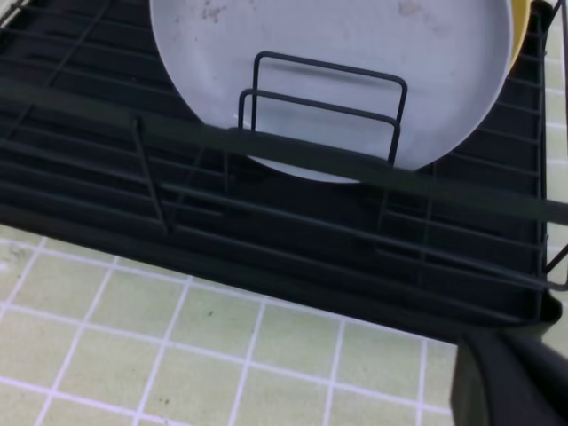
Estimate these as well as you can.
How far away from the viewer does pixel (203, 101) sit (mm)?
339
What's the z-distance of pixel (35, 194) from the camera (mm)?
335
Estimate the distance from the camera to pixel (199, 177). In mm, please.
358
